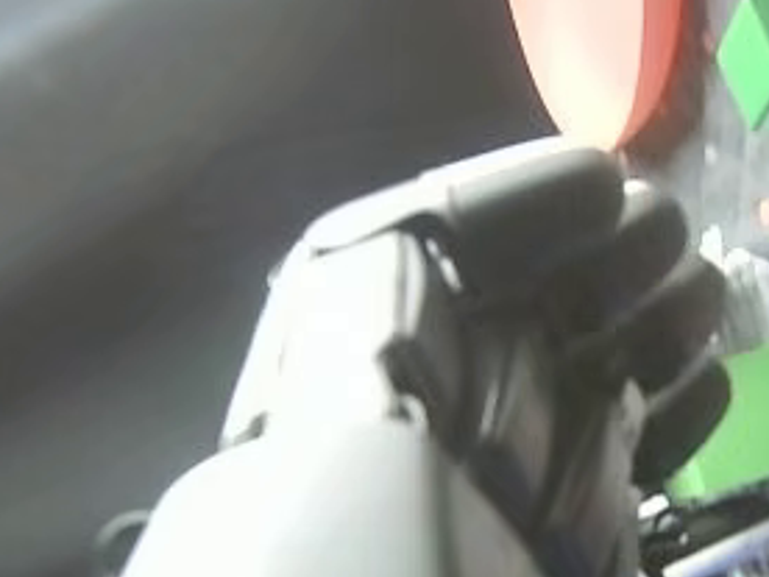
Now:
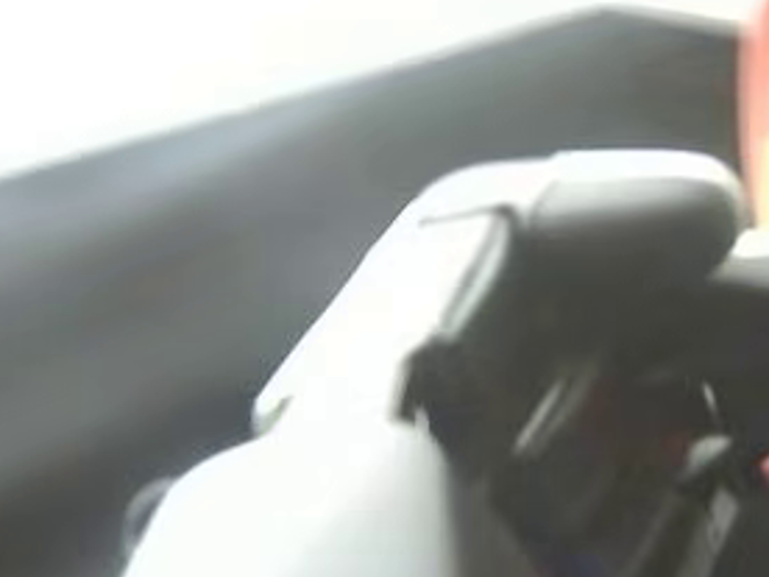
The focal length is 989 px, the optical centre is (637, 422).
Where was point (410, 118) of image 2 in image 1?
[113, 47]
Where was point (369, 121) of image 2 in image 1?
[73, 53]
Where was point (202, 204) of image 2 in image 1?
out of view
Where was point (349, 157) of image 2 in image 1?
[58, 88]
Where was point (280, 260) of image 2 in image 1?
[3, 189]
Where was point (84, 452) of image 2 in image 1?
out of view
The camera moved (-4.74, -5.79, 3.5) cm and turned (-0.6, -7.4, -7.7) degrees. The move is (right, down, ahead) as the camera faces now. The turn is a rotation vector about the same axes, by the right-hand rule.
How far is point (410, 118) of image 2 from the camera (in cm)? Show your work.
In image 1: (113, 47)
Lens distortion: too large to triangulate
Depth by eye ≈ 31.6 cm
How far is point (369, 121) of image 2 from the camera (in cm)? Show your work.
In image 1: (73, 53)
Lens distortion: too large to triangulate
Depth by eye ≈ 31.4 cm
